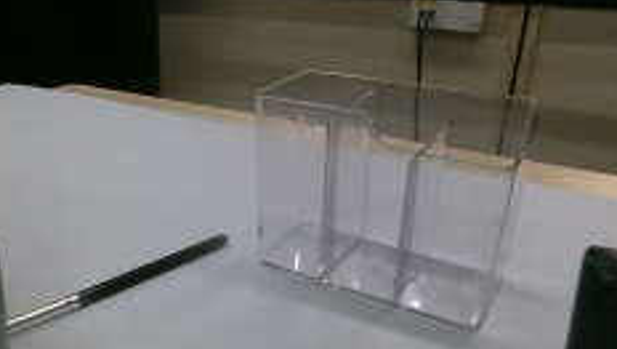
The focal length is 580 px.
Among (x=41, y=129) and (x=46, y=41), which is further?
(x=46, y=41)

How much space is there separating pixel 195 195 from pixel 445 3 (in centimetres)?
121.4

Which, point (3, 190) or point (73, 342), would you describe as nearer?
point (73, 342)

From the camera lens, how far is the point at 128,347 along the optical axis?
26.2cm

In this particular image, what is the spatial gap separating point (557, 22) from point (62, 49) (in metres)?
1.16

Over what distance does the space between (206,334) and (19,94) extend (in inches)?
19.80

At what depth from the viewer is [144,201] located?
405 mm

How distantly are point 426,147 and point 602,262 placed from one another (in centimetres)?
19.2

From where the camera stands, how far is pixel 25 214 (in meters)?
0.38

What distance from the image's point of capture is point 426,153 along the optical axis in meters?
0.27

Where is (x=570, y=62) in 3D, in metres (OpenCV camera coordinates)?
(0.594, -0.252, 1.442)

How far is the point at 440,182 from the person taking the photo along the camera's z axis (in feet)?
0.88

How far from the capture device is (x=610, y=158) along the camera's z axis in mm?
1469

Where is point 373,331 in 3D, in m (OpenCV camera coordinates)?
(0.031, 0.077, 0.284)

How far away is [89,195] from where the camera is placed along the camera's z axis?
0.41 metres

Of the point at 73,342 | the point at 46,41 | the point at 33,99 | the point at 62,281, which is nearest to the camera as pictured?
the point at 73,342

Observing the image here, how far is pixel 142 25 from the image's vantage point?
1476 mm

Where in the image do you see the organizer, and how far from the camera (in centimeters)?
(394, 190), 28.0 centimeters
